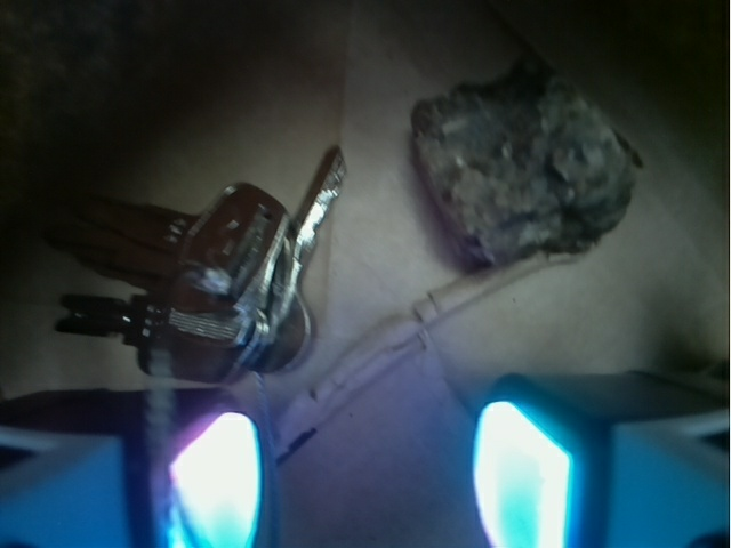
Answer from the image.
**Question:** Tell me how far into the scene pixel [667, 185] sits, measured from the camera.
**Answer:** 7.4 centimeters

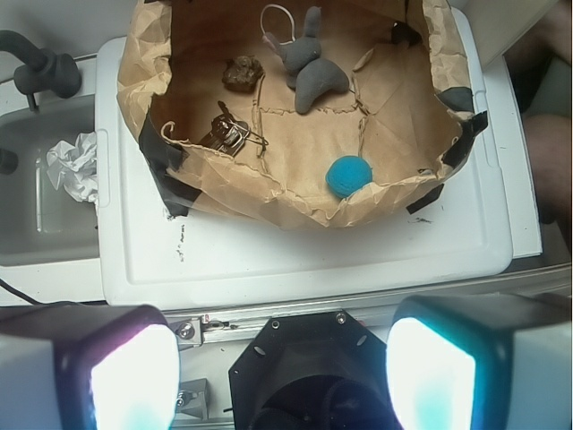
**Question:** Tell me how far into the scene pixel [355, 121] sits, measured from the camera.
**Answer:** 29.7 centimeters

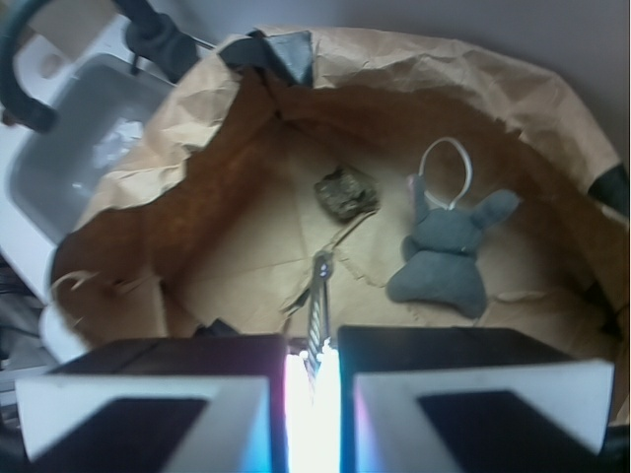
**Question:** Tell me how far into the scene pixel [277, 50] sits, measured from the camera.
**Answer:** 13.2 centimeters

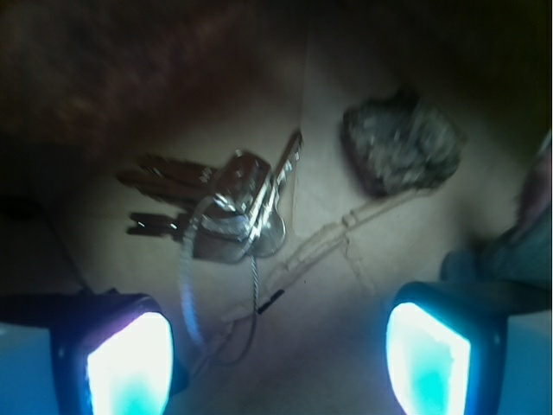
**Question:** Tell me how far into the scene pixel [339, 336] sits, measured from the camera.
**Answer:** 10.7 centimeters

